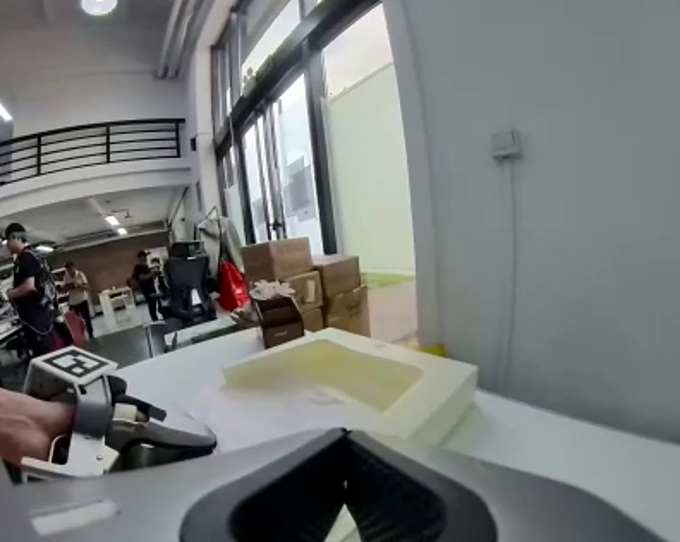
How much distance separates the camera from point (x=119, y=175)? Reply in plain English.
In this image, the depth of point (x=119, y=175) is roughly 3426 mm.
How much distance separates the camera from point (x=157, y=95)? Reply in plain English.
In this image, the depth of point (x=157, y=95) is roughly 3690 mm.
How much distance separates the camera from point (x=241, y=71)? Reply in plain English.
In this image, the depth of point (x=241, y=71) is roughly 2752 mm.
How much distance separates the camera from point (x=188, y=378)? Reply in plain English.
In this image, the depth of point (x=188, y=378) is roughly 484 mm.
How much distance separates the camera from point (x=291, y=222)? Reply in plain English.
In this image, the depth of point (x=291, y=222) is roughly 2290 mm.
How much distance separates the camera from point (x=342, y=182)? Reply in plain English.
In this image, the depth of point (x=342, y=182) is roughly 1759 mm.
